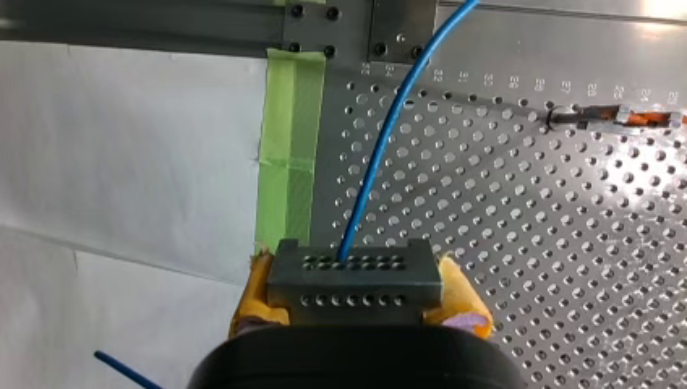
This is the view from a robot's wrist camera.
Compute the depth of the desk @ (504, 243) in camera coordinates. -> approximately 16.3 in
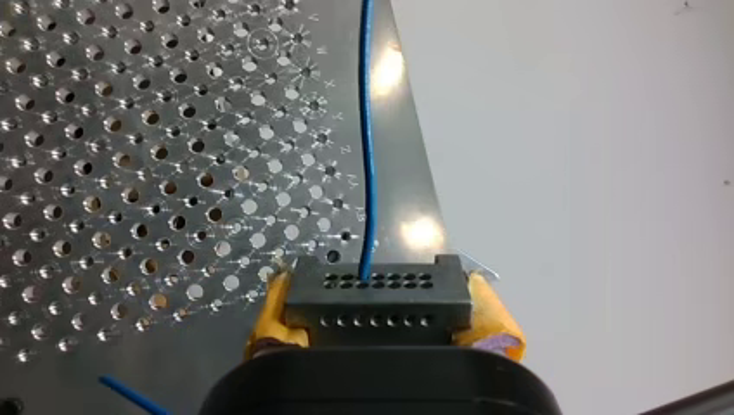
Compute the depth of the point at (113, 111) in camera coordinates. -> approximately 11.3 in
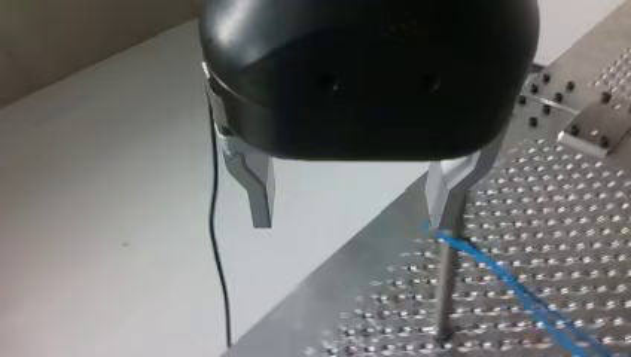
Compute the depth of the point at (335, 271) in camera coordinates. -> approximately 15.5 in
